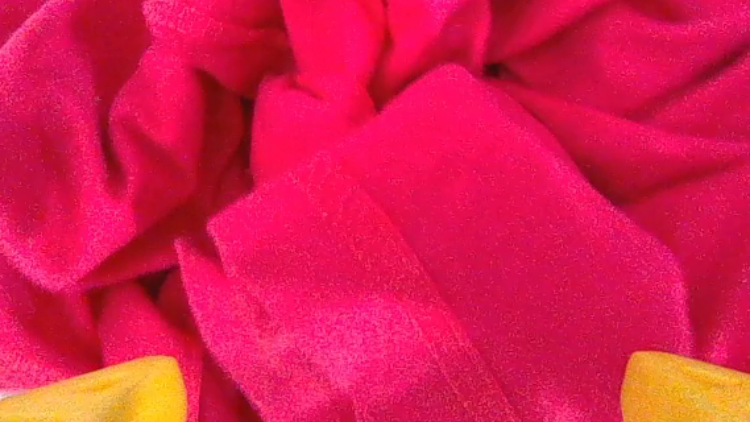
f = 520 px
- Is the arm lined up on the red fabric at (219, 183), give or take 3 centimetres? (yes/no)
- no
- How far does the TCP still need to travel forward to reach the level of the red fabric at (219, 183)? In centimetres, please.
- approximately 6.4 centimetres
